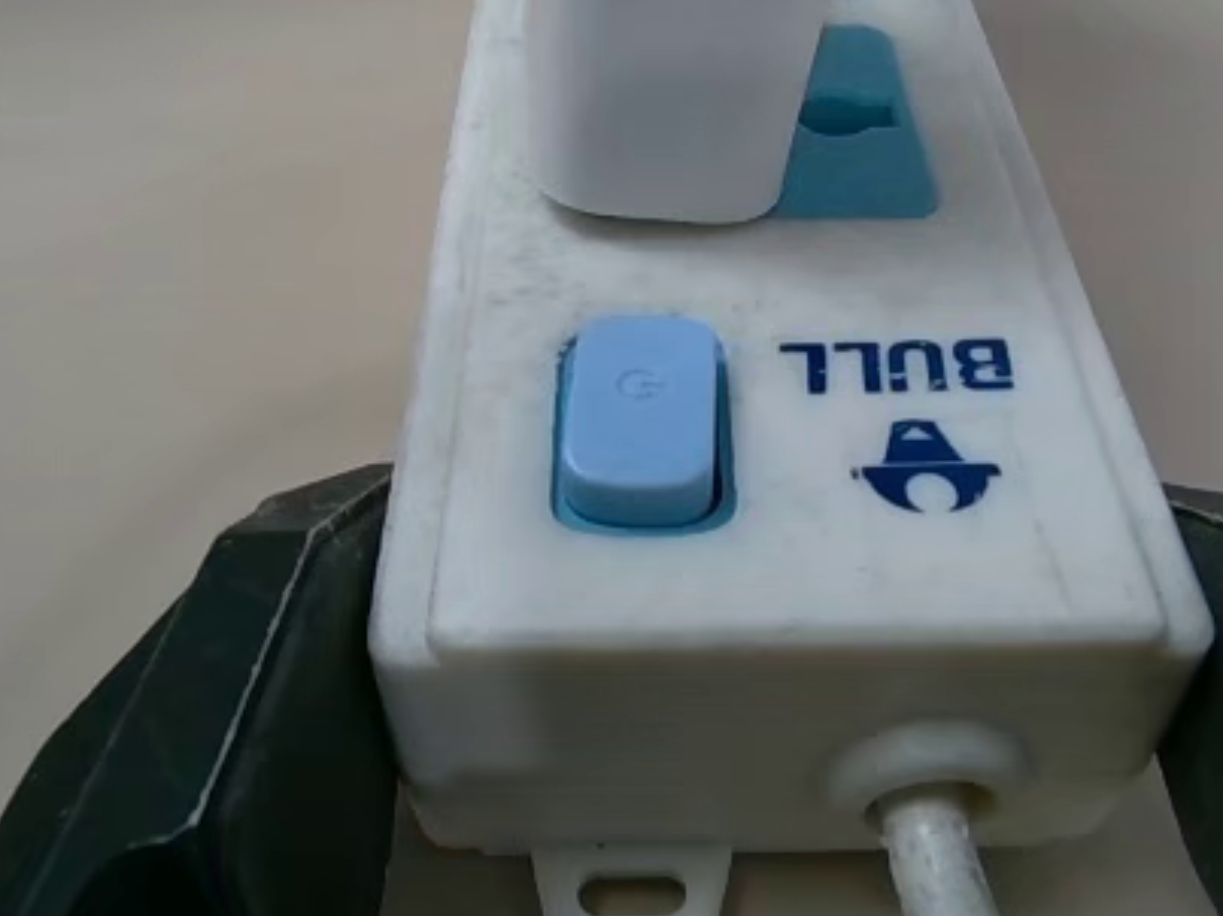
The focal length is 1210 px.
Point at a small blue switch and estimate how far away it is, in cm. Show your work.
Location: (638, 380)
Edges: (564, 419), (715, 423)
Size in the image = sqrt((715 - 564)**2 + (423 - 419)**2) = 151 px
Actual size ~ 1.0 cm
Depth = focal length * actual size / size in the image = 1210 * 1.0 / 151 = 8.0 cm
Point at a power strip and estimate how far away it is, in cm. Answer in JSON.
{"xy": [775, 550], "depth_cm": 7.7}
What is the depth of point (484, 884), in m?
0.10
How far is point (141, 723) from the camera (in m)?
0.06
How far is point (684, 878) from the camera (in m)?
0.09
